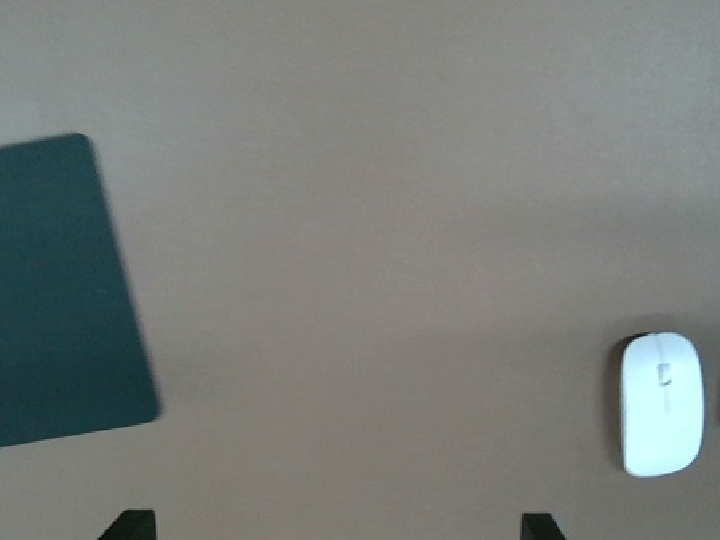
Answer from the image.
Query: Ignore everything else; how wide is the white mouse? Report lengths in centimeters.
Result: 6cm
